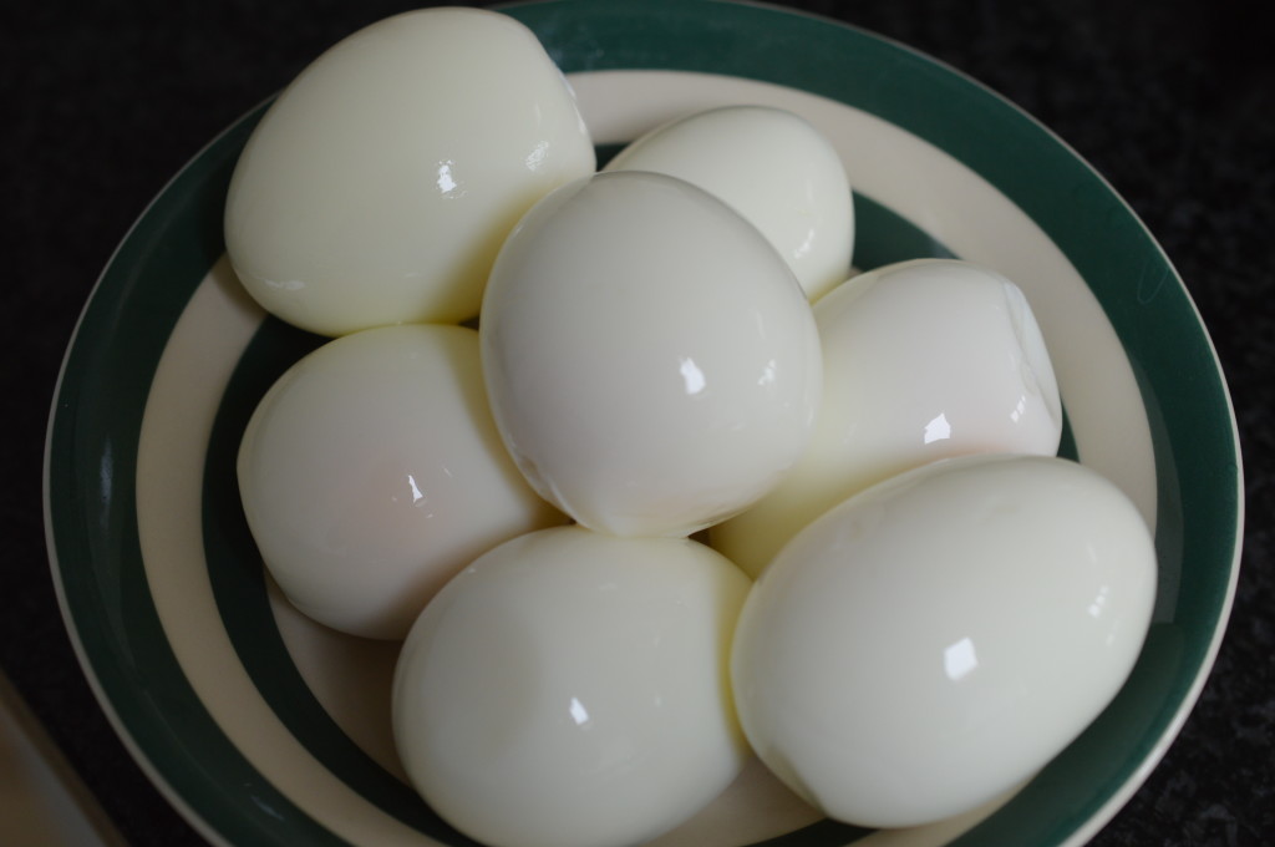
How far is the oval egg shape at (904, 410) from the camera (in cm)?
30.4
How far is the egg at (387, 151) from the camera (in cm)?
31.1
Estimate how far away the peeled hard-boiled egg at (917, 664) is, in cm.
26.6
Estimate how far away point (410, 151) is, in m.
0.289
